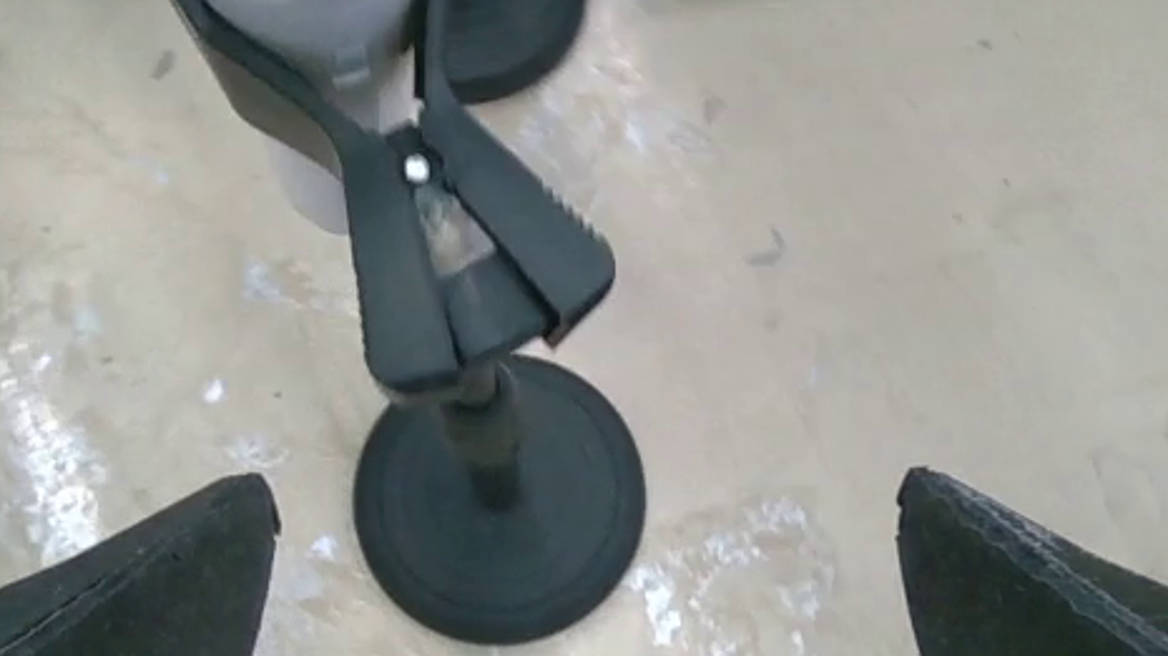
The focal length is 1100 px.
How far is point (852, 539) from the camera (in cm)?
41.9
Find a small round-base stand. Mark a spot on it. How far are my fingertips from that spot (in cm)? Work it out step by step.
Where the fingertips would meet: at (576, 558), depth ≈ 14.8 cm
Small round-base stand: at (501, 569), depth ≈ 39.6 cm
Forward = object depth - fingertip depth = 39.6 - 14.8 = 24.8 cm
Right of the fingertips ≈ -3.1 cm
Down from the fingertips ≈ 4.8 cm
Straight-line distance = √(forward² + right² + down²) = √(24.8² + (-3.1)² + 4.8²) = 25.4 cm
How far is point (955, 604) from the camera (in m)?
0.13
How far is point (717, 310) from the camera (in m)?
0.45
